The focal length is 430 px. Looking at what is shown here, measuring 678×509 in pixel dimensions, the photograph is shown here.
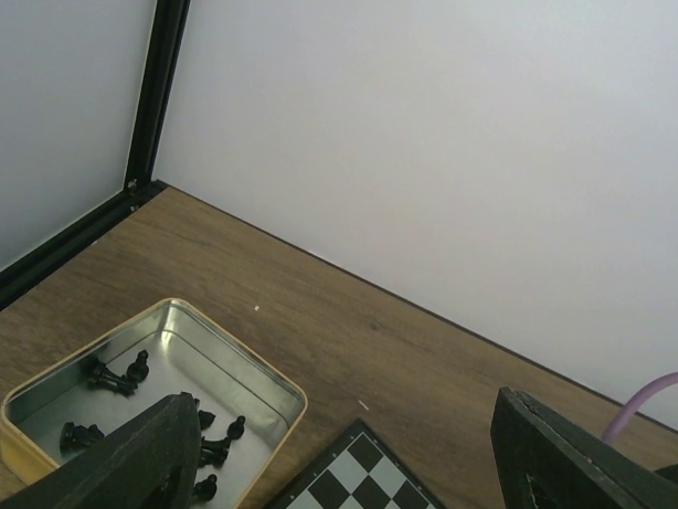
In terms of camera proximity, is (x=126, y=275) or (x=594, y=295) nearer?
(x=126, y=275)

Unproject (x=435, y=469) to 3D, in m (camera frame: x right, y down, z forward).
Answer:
(0.110, 0.245, 0.484)

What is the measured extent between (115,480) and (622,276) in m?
0.768

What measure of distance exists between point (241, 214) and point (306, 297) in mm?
201

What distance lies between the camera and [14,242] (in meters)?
0.500

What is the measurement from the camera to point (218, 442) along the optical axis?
1.272 ft

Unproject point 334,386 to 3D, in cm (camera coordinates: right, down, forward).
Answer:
(-0.6, 15.9, 51.6)

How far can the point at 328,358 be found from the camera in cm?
54.8

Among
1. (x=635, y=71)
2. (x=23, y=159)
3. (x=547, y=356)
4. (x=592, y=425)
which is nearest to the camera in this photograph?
(x=23, y=159)

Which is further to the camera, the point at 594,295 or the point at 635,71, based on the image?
the point at 594,295

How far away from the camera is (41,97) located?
443mm

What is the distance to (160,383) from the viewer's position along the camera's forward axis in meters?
0.423

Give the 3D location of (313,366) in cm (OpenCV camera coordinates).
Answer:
(-3.2, 13.6, 52.7)

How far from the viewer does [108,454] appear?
65mm

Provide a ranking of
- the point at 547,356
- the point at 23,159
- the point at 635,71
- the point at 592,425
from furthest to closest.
the point at 547,356 → the point at 592,425 → the point at 635,71 → the point at 23,159

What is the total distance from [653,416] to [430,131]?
69.9cm

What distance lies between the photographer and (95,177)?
0.609 metres

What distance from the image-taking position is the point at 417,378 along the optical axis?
1.935 ft

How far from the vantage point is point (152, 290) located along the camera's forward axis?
512 millimetres

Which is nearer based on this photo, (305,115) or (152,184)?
(305,115)

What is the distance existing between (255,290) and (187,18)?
1.244 feet

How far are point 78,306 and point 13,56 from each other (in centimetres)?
24.1

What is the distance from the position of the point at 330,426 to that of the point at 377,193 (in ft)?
1.139
